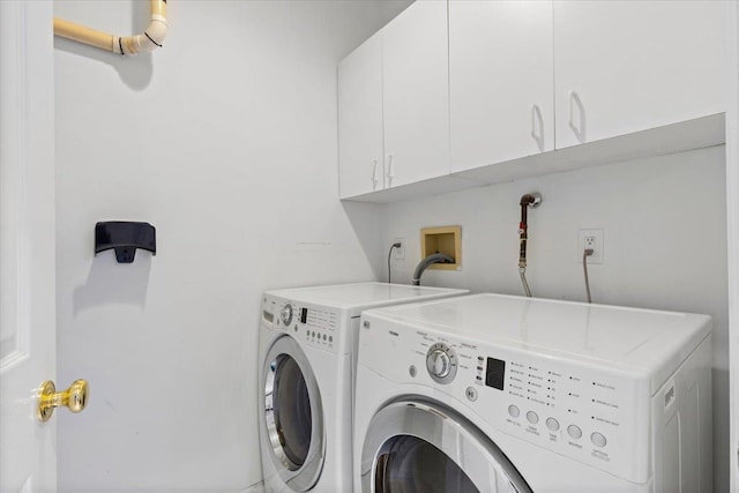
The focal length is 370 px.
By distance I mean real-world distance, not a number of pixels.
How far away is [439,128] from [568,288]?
2.33 feet

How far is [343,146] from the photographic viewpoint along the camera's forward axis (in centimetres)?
180

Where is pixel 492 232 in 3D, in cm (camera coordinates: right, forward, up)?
(50, 151, 6)

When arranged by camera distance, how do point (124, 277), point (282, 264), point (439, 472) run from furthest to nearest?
point (282, 264)
point (124, 277)
point (439, 472)

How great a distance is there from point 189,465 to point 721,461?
167 centimetres

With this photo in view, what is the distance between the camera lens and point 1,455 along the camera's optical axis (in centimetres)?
50

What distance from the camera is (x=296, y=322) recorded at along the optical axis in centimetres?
127

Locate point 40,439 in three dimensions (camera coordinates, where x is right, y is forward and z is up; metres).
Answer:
(-0.55, 0.62, -0.32)

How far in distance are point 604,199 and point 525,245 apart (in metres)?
0.30

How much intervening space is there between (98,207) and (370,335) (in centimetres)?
100

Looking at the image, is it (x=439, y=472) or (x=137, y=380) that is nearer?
(x=439, y=472)

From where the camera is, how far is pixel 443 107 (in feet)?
4.21

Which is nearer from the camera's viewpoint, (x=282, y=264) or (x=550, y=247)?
(x=550, y=247)

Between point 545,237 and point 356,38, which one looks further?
point 356,38

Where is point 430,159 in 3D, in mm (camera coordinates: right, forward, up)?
(219, 1346, 313)

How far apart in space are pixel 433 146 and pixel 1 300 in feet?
3.87

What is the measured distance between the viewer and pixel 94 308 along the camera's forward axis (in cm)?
122

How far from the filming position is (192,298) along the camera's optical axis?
1415 mm

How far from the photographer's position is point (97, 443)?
1.22m

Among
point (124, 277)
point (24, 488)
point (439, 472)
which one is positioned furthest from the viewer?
point (124, 277)

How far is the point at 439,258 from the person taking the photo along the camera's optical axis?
5.45 ft

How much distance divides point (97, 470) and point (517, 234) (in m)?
1.67

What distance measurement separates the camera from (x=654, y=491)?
1.75 feet
